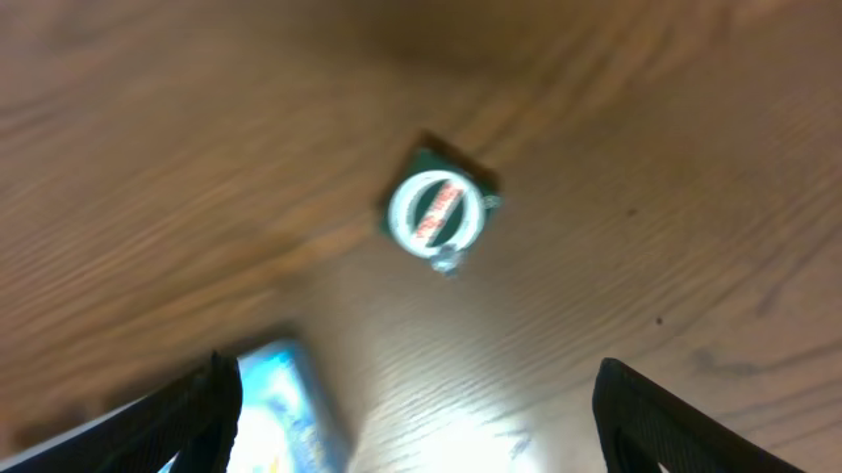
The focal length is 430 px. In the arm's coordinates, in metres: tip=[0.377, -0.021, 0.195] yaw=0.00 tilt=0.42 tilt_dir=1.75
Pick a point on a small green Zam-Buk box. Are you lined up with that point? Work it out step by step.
Small green Zam-Buk box: pixel (440, 204)
Where the gripper would land: (441, 279)
Gap right in the picture ≈ -0.001 m
Gap up in the picture ≈ 0.051 m
Picture right, in the arm's axes = (cos(yaw), sin(yaw)) = (cos(0.00), sin(0.00)) = (1.000, 0.000)
Picture up, in the arm's axes = (-sin(yaw), cos(yaw)) = (0.000, 1.000)
Move = gap right × picture right + gap up × picture up = -0.001 × (1.000, 0.000) + 0.051 × (0.000, 1.000) = (-0.001, 0.051) m
New position = tip + move = (0.377, -0.021) + (-0.001, 0.051) = (0.376, 0.030) m
Distance to move = √((-0.001)² + 0.051²) = 0.051 m
Lined up (within 0.02 m)? 0.051 ≥ 0.02, so no
